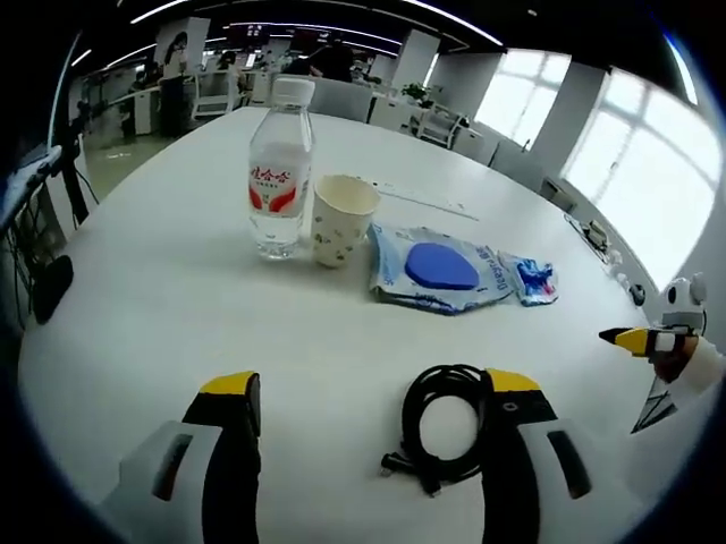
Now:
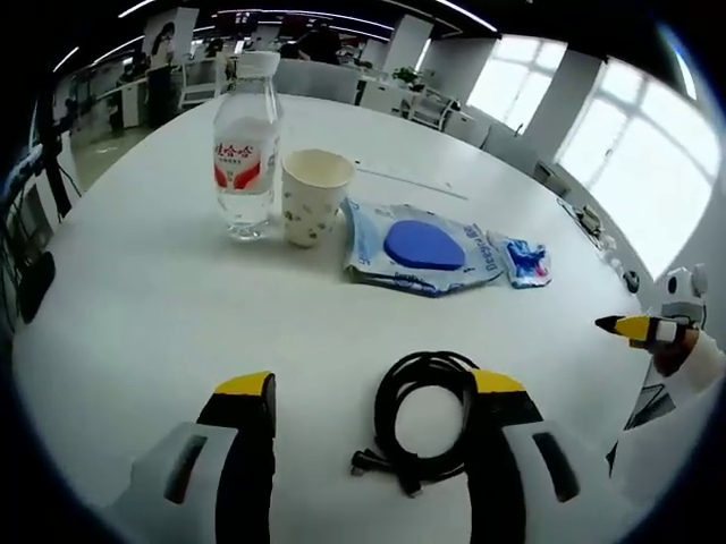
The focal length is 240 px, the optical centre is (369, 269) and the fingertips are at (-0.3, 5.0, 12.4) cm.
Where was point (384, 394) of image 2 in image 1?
[411, 402]
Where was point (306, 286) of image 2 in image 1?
[335, 304]
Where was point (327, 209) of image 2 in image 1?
[356, 233]
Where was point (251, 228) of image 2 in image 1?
[282, 248]
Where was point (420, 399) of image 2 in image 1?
[439, 408]
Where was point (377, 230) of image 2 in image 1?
[397, 252]
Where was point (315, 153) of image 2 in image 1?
[344, 179]
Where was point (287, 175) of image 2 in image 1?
[320, 200]
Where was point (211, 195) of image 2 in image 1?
[240, 212]
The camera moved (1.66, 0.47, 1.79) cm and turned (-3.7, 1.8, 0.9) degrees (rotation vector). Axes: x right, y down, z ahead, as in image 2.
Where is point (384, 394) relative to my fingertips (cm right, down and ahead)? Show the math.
Same point in image 1: (411, 402)
Lens distortion: too large to triangulate
Depth ≈ 15.2 cm
Right of the camera ≈ 1.0 cm
Down from the camera ≈ 8.8 cm
Offset = (right, down, depth) - fingertips = (1.0, 8.8, 15.2) - (-0.3, 5.0, 12.4) = (1.3, 3.8, 2.8) cm
Between the fingers? no
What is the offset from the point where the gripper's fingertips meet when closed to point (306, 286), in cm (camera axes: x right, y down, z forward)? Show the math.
Same point in image 1: (335, 304)
Lens distortion: small
With the camera's turn undone = (335, 304) rotated by (3.7, -1.8, -0.9) degrees = (328, 289)
Shift in x = 328 - 306 = 22 px
Pixels from centre = 328 - 369 = -41 px
Depth = (focal length * move right - pixels from centre * move ahead) / shift = (240 * 1.66 - (-41) * 1.79) / 22 = (398.4 - (-73.39)) / 22 = 471.79 / 22 = 21.4 cm
Right of the camera ≈ -5.8 cm
Down from the camera ≈ 1.5 cm
Offset = (right, down, depth) - fingertips = (-5.8, 1.5, 21.4) - (-0.3, 5.0, 12.4) = (-5.5, -3.5, 9.0) cm
Between the fingers? no
